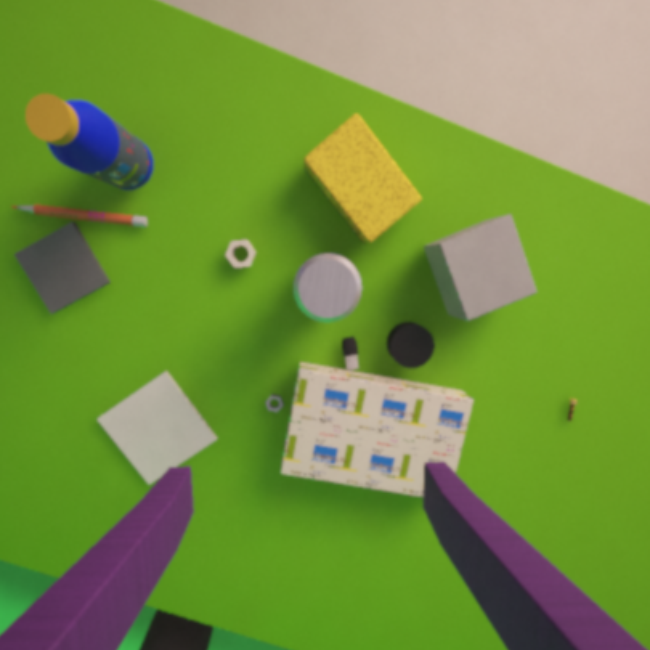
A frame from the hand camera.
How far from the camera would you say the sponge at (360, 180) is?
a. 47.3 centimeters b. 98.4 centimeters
a

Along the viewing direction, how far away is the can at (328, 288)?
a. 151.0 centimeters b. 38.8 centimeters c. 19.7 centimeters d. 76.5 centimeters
b

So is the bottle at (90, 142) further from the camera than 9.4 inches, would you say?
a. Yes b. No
a

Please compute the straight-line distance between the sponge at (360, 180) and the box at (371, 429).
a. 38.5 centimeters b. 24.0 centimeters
b

